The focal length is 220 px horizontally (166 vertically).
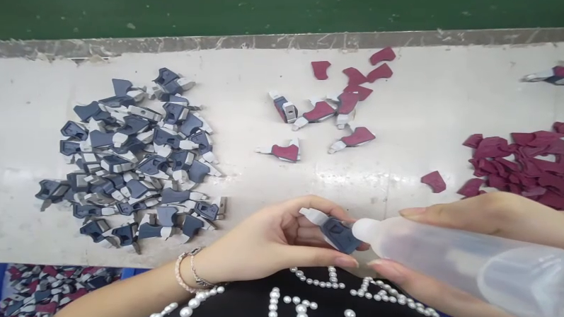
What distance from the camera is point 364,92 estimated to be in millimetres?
325

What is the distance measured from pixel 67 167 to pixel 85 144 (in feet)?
0.279

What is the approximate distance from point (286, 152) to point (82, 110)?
0.292 metres

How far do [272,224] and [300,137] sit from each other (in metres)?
0.178

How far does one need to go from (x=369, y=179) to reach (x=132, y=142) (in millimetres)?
314

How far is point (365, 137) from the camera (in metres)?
0.296

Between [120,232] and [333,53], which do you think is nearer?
[120,232]

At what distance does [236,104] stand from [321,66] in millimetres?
131

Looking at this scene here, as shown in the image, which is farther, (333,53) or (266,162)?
(333,53)

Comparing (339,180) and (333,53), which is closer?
(339,180)

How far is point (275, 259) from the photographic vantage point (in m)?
0.158

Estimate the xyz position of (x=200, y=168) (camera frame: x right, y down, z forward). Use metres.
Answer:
(-0.108, 0.018, 0.289)

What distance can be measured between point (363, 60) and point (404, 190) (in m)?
0.235

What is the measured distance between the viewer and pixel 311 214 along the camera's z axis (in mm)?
177

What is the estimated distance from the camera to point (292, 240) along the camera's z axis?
204 mm

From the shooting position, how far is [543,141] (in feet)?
1.009

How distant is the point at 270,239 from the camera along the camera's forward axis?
169 millimetres

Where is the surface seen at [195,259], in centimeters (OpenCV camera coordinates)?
(-7.4, 11.5, 17.1)

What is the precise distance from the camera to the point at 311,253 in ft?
0.530

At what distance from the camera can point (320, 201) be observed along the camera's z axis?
0.186 m

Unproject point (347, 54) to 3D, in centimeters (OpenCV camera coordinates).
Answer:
(8.7, -18.3, 33.8)
